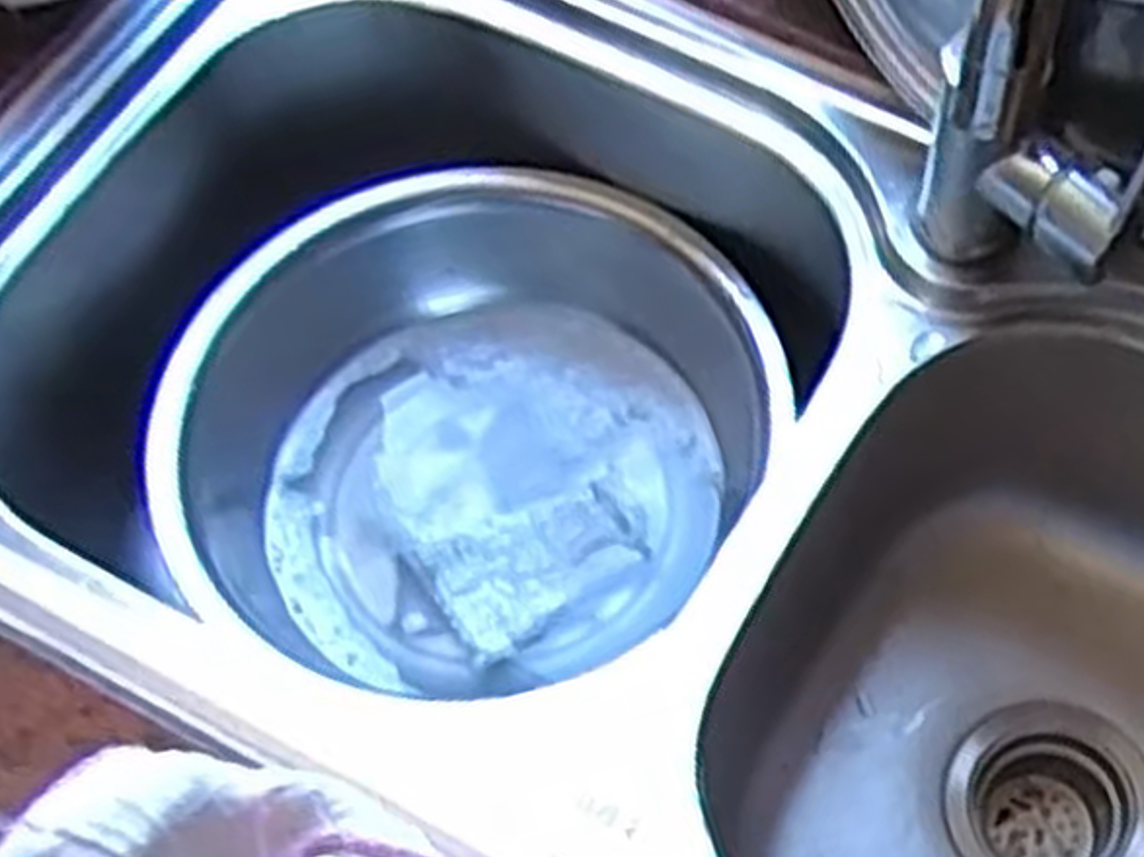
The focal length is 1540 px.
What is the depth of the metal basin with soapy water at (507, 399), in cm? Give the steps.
Endpoints: (147, 416), (796, 416)
True size ≈ 35.2 cm
Size in the image = 796 - 147 = 649 px
Distance = focal length · true size / size in the image = 1540 · 35.2 / 649 = 83.5 cm
